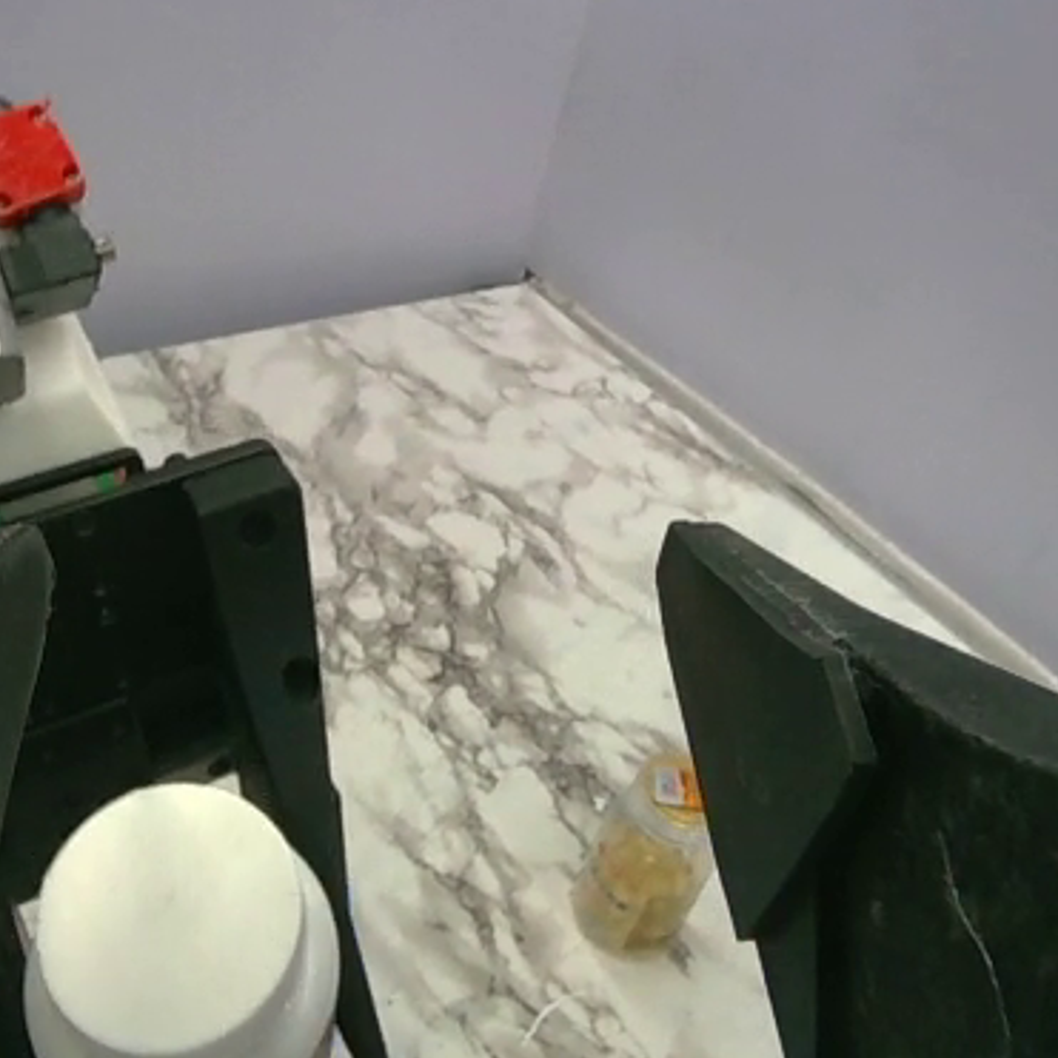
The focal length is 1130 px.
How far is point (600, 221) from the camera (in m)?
0.98
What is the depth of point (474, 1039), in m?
0.46
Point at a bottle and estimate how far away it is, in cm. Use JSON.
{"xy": [186, 959], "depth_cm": 16.0}
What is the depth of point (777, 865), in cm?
10.4
